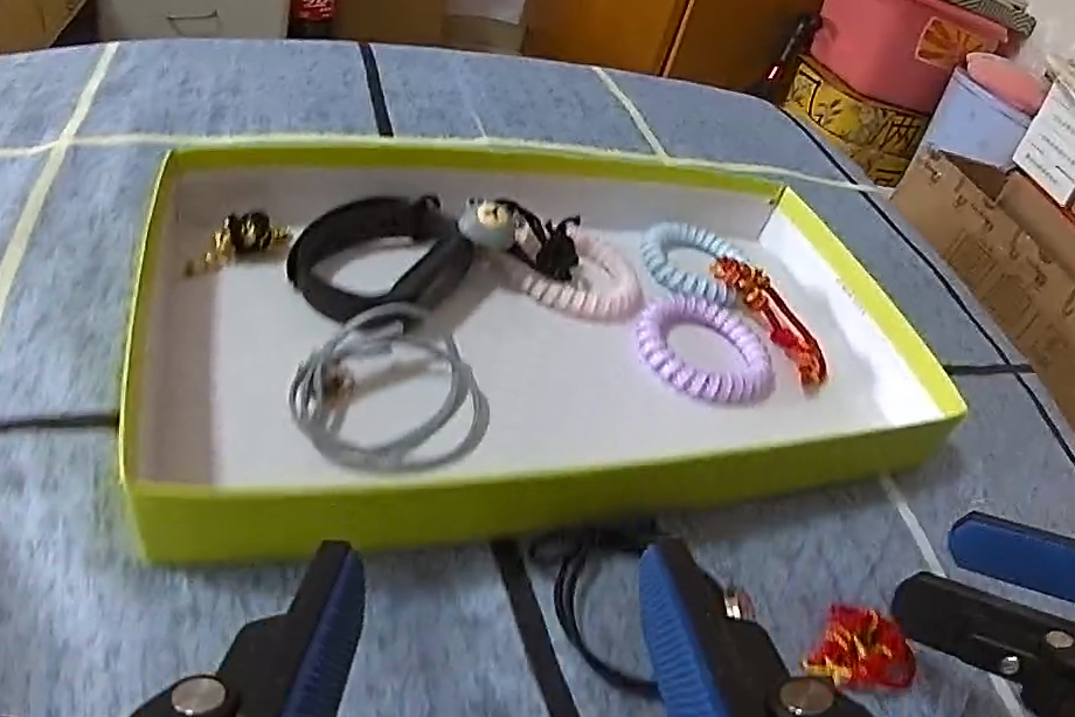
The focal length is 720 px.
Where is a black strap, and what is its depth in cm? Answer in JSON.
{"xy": [368, 219], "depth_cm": 25.7}
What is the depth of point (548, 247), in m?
0.27
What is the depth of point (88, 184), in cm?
25.9
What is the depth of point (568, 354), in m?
0.25
